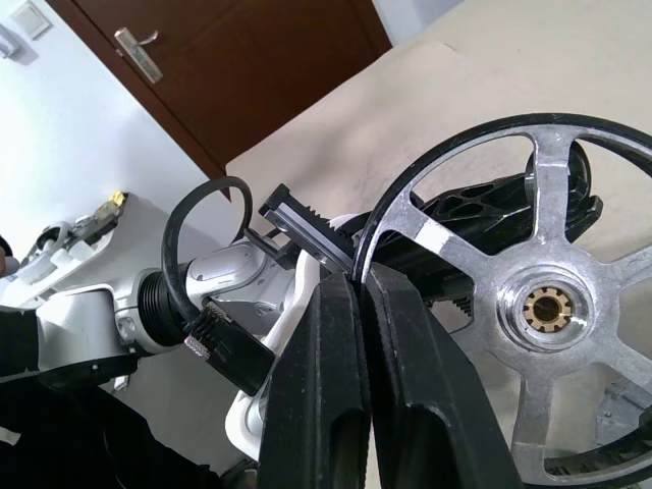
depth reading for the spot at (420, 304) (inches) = 2.9
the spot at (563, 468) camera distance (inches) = 3.9
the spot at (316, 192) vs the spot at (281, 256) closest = spot at (281, 256)
